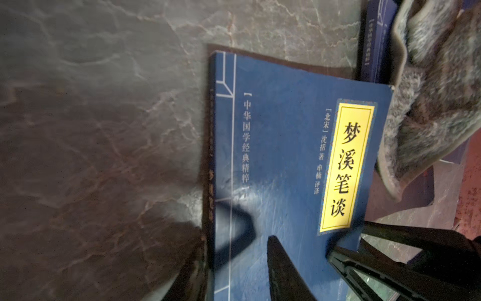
> Lining up with the fluffy grey cloth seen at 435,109 — what's the left/right and up/down move for the gripper?
The gripper is lined up with the fluffy grey cloth once it moves 167mm right and 52mm up.
> Is the tool tip left of the book seen at 296,127? (Y/N)
Y
> What is the forward (approach-axis) distance from the jaw tips to the fluffy grey cloth?
The gripper's remaining advance to be level with the fluffy grey cloth is 80mm.
> how far is the book seen at 296,127 in front of gripper along the direction its pointing
Along the tool axis, the book seen at 296,127 sits beyond the tool tip by 34mm.
